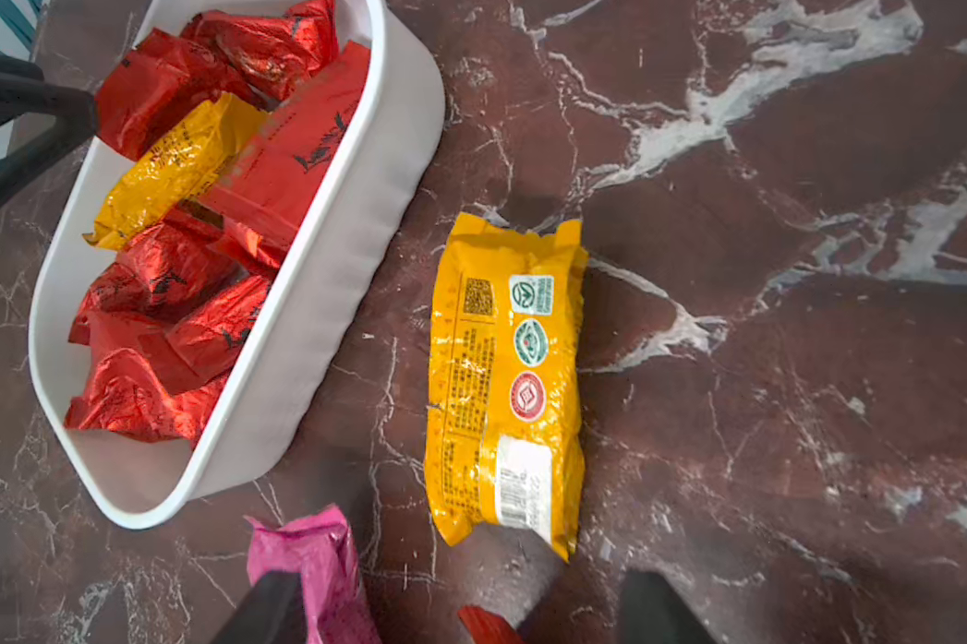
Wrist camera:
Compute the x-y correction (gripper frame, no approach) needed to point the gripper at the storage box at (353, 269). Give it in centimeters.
The gripper should go 4.5 centimeters left and 3.9 centimeters down.

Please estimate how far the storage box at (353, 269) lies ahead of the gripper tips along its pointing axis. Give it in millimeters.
It's 172 millimeters.

